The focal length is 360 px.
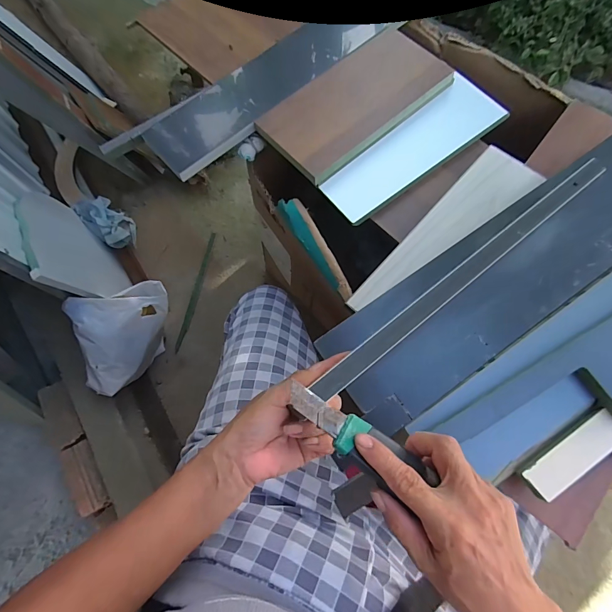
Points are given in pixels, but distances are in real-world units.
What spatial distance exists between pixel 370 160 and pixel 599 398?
38.8 cm

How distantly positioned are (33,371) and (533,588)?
1.355 m

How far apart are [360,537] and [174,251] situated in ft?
3.185

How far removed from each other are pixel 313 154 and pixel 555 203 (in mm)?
298

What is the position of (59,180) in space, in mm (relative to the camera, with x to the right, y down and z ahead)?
(-771, -392, 1127)

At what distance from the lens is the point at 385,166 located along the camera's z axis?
0.502 metres

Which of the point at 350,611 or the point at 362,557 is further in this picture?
the point at 362,557

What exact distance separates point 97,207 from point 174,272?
11.30 inches

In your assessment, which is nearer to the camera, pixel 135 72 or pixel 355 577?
pixel 355 577

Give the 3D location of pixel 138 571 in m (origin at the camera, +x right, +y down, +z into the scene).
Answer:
(-0.123, 0.196, 0.265)

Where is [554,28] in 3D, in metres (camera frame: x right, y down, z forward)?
(0.850, -0.949, 1.230)

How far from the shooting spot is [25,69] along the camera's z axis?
0.800 meters

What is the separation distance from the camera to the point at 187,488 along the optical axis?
0.288 meters

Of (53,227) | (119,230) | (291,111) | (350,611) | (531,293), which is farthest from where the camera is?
(119,230)

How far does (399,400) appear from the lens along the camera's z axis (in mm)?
380

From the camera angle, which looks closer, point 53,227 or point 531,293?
point 531,293

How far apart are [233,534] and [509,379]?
0.308 metres

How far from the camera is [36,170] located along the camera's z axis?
3.515 feet

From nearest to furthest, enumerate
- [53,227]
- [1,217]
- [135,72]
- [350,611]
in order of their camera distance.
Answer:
[350,611] < [1,217] < [53,227] < [135,72]

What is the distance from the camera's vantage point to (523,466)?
14.13 inches

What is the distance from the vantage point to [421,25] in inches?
24.22

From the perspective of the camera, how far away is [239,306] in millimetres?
596

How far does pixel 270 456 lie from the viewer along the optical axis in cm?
29.7
